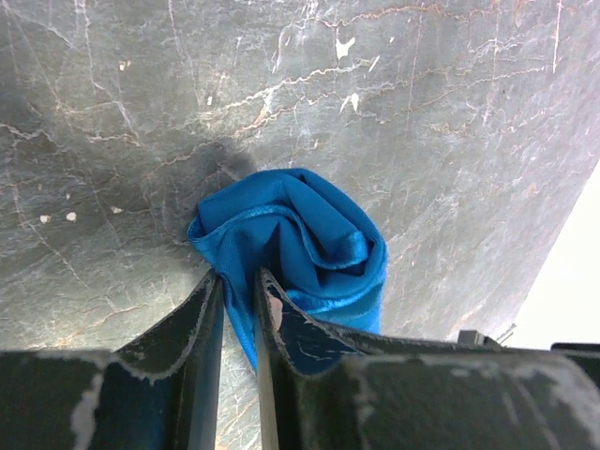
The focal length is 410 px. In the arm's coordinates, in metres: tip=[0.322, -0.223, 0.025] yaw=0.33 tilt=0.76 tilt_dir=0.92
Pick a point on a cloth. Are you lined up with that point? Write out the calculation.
Cloth: at (278, 222)
Where the gripper would land if lowered vertically: (212, 258)
Error right in the picture: about 0.011 m
Error up in the picture: about 0.023 m
Picture right, in the arm's axes = (cos(yaw), sin(yaw)) = (cos(0.33), sin(0.33)) = (0.946, 0.324)
Picture up, in the arm's axes = (-sin(yaw), cos(yaw)) = (-0.324, 0.946)
Move = error right * picture right + error up * picture up = 0.011 * (0.946, 0.324) + 0.023 * (-0.324, 0.946) = (0.003, 0.025) m
New position = tip + move = (0.322, -0.223) + (0.003, 0.025) = (0.325, -0.198) m
Length of the move = sqrt(0.003^2 + 0.025^2) = 0.025 m
Lined up (within 0.02 m)? 0.025 >= 0.02, so no
